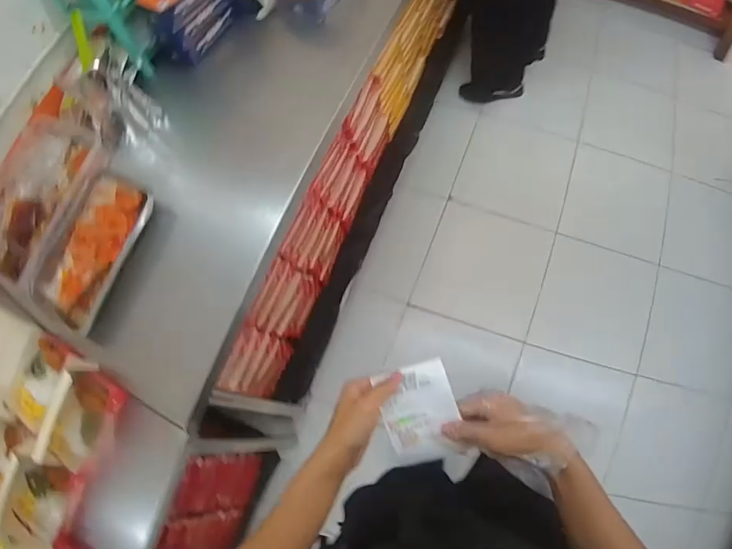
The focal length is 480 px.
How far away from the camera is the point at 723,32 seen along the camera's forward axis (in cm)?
153.5

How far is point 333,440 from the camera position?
444 mm

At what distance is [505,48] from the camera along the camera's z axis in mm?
1638

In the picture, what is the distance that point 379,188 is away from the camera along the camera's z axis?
1477 mm

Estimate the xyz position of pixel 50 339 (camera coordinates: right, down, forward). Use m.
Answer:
(-0.577, 0.141, 0.741)

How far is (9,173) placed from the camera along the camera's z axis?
841 mm

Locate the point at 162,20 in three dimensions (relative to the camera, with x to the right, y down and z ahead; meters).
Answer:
(-0.458, -0.535, 0.874)

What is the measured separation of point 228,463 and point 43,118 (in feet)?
3.021

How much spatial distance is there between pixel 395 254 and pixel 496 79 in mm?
786

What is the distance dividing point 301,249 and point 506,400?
2.651ft

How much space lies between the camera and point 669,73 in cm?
163.8

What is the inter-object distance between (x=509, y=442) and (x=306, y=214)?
82.2cm

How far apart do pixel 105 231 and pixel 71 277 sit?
11.2 cm

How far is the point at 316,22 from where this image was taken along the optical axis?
0.964 meters

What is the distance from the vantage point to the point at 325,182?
3.887 ft

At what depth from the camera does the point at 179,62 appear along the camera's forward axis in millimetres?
910

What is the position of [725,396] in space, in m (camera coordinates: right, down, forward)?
(1.158, 0.455, 1.221)
